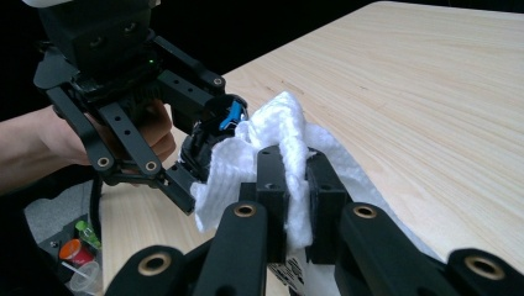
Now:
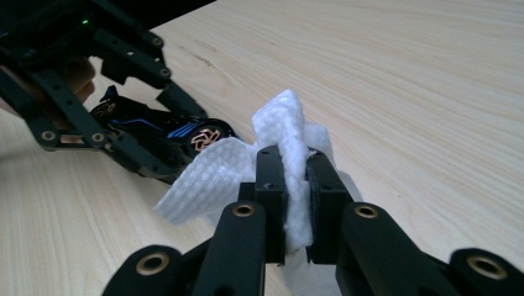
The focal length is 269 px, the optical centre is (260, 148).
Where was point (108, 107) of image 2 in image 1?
moved
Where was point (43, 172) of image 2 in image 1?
[154, 208]
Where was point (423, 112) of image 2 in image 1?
out of view
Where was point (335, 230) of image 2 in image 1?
on the gripper
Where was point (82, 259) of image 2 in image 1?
out of view
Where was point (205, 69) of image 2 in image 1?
hidden
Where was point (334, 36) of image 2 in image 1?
[432, 81]
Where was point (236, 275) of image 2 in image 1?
on the gripper
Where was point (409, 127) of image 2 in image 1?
out of view
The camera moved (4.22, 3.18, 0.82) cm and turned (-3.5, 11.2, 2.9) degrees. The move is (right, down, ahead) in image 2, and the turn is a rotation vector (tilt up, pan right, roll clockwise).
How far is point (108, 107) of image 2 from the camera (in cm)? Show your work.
Match in image 1: it moved, so can't triangulate
Estimated depth ≈ 18.3 cm
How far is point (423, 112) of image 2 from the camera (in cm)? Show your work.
Match in image 1: out of view, so can't triangulate
Estimated depth ≈ 22.0 cm
